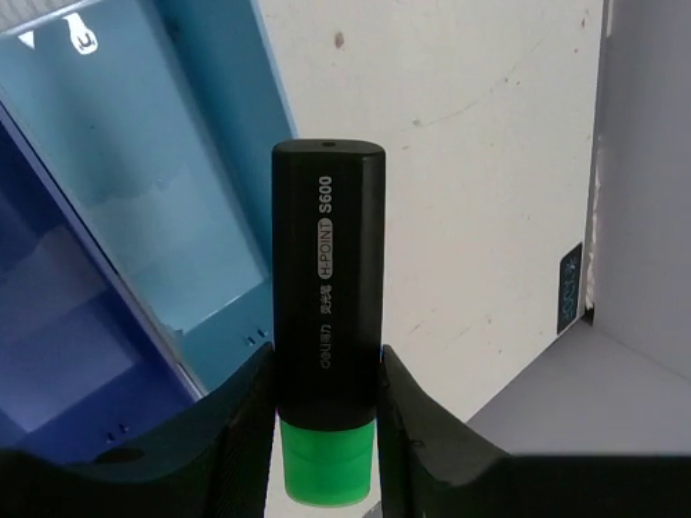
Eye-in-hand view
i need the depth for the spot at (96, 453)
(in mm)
229 millimetres
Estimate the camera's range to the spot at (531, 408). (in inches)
22.9 inches
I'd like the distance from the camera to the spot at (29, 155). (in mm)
139 millimetres
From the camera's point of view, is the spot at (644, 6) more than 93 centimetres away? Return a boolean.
false
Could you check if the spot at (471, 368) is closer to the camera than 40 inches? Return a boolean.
true
